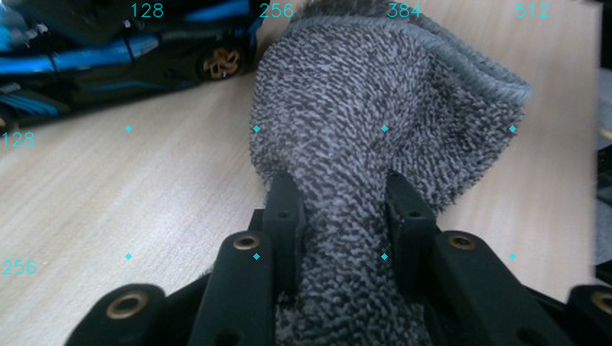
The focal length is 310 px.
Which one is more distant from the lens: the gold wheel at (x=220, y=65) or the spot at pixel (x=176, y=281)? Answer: gold wheel at (x=220, y=65)
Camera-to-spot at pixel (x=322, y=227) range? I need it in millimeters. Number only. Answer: 71
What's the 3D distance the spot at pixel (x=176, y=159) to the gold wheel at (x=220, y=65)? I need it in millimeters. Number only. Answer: 47
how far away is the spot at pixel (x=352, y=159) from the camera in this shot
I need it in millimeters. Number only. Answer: 77
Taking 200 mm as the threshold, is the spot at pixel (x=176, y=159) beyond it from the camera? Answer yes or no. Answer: No
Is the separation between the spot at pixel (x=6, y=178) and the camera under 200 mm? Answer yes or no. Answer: Yes
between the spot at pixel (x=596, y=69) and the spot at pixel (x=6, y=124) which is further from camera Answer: spot at pixel (x=596, y=69)
